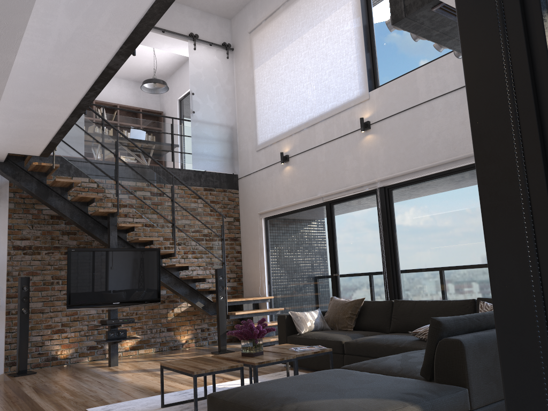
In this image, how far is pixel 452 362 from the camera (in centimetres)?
254

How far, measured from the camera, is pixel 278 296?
25.1 feet

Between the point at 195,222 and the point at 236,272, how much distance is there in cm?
174

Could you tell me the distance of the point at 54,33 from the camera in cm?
317

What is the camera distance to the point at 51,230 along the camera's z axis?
21.9 ft

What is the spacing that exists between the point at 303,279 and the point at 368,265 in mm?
1326

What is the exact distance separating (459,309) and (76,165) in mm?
4818

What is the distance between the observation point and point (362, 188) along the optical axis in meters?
6.12

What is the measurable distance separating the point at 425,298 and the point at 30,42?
4546mm

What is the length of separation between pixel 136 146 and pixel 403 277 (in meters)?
3.93

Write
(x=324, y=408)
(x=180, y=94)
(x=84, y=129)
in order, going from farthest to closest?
(x=180, y=94) > (x=84, y=129) > (x=324, y=408)

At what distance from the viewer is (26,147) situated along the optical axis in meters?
5.54

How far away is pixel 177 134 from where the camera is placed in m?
8.20

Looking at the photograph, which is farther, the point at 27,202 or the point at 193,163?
the point at 193,163

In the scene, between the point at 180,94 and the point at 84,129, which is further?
the point at 180,94

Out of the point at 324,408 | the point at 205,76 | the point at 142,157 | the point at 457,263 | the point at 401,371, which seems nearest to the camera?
the point at 324,408

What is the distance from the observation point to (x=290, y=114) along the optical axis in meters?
7.43

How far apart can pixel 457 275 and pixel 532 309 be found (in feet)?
14.7

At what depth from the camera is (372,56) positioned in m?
6.15

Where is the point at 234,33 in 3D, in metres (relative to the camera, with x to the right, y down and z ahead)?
(-0.74, -3.40, 8.98)

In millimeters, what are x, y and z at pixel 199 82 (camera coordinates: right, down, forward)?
(-1317, -2322, 8432)

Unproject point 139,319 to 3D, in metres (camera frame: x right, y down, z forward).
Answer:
(-2.04, 1.62, 7.22)

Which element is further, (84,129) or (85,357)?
(85,357)
